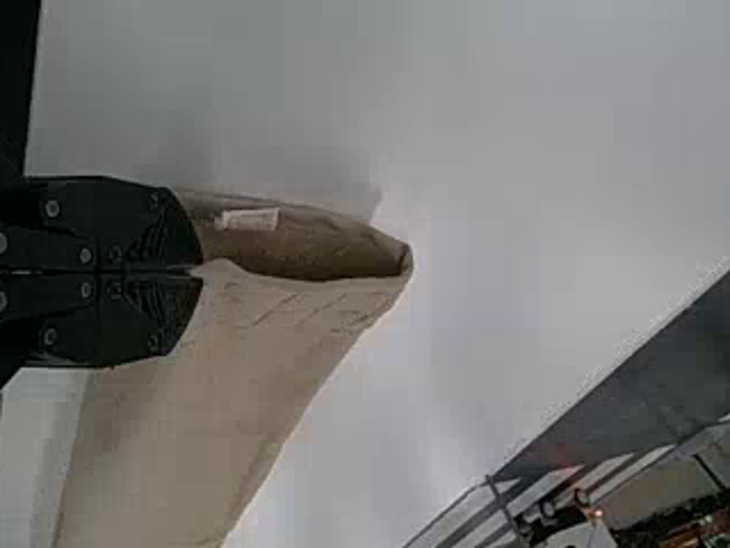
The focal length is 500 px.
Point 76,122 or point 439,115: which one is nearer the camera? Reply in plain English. That's point 76,122.
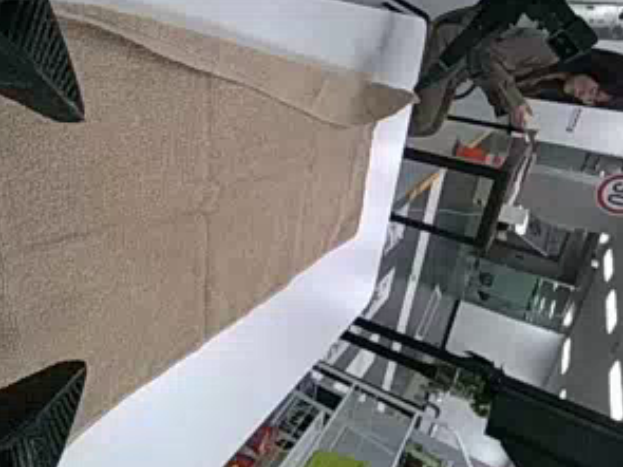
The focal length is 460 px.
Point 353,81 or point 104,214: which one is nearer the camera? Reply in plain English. That's point 104,214.
